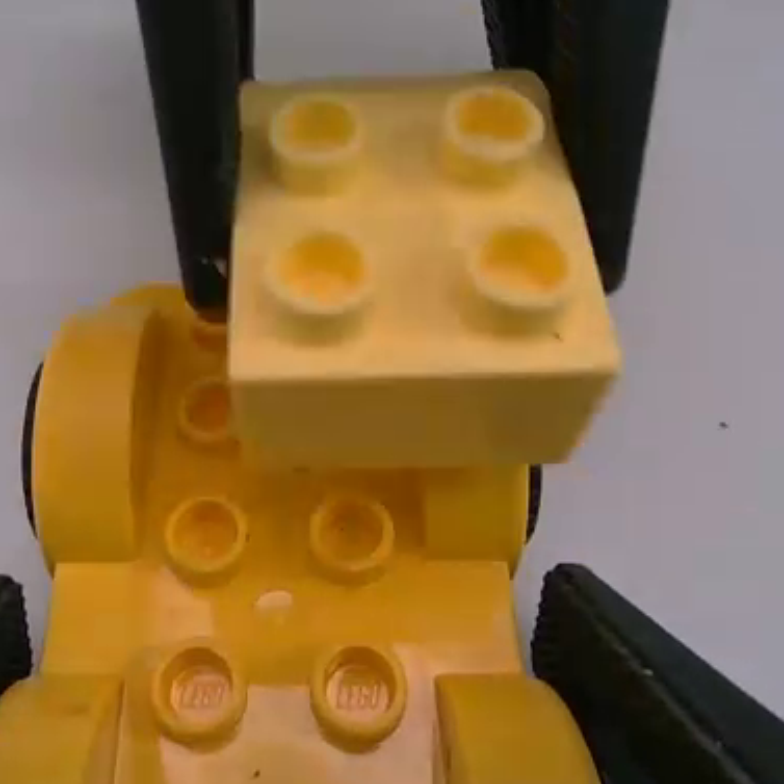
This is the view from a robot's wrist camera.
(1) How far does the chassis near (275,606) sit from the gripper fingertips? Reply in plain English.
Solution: Straight-line range from the fingertips to the chassis near (275,606): 0.7 centimetres.
